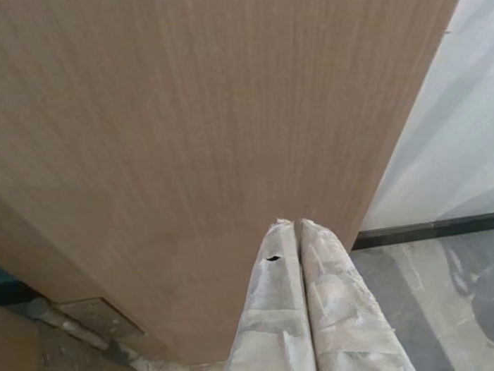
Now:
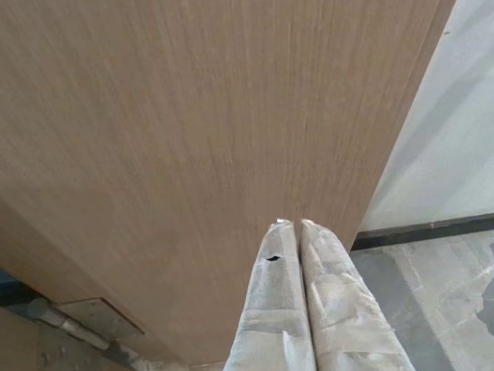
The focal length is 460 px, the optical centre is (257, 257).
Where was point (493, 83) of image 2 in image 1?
out of view
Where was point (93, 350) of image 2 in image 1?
[93, 350]
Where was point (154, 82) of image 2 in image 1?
[155, 81]
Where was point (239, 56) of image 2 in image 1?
[241, 55]
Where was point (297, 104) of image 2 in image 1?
[298, 103]
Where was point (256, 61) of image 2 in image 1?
[258, 60]
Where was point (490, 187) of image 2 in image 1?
[491, 187]
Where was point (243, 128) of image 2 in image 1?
[244, 128]
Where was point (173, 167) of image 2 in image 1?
[173, 167]
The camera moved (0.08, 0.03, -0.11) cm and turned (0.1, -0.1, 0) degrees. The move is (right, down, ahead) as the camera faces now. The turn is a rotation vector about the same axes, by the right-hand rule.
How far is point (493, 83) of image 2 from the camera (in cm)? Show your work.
In image 1: out of view, so can't triangulate
Depth by eye ≈ 42.9 cm
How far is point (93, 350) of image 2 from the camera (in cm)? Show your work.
In image 1: (93, 350)
Lens distortion: small
With the camera's turn undone = (93, 350) rotated by (-0.1, 0.1, 0) degrees = (94, 351)
Shift in x = 94 - 93 = 1 px, too small to triangulate
Depth by eye ≈ 50.5 cm
